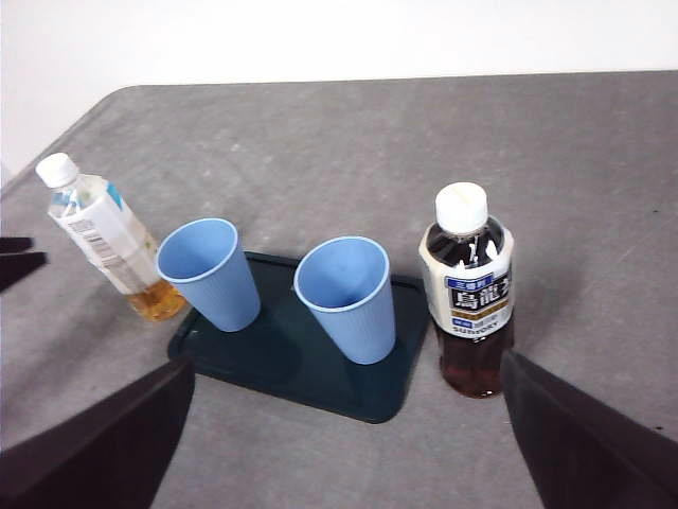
Since the tray seen at x=283, y=357 won't move, the bottle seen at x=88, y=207 must go to the right in the image to meet it.
The tray seen at x=283, y=357 is the target; the vertical direction the bottle needs to travel in the image is down.
